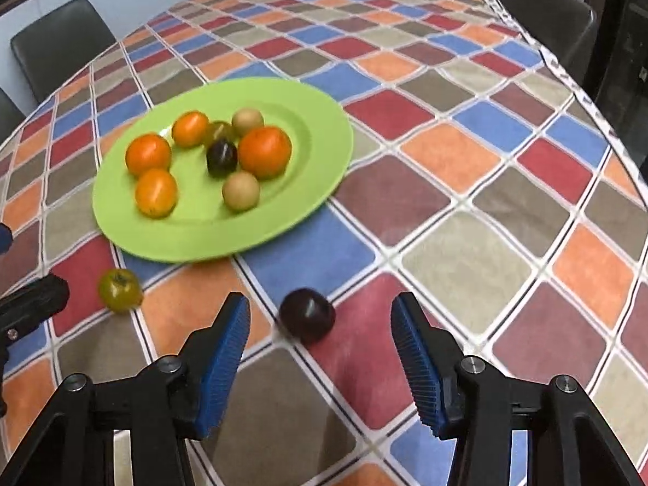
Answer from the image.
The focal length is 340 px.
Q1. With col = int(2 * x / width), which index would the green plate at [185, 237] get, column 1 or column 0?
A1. column 0

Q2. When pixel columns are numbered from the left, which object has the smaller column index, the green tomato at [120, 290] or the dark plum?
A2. the green tomato

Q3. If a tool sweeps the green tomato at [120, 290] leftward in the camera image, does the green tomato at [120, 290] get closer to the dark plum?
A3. no

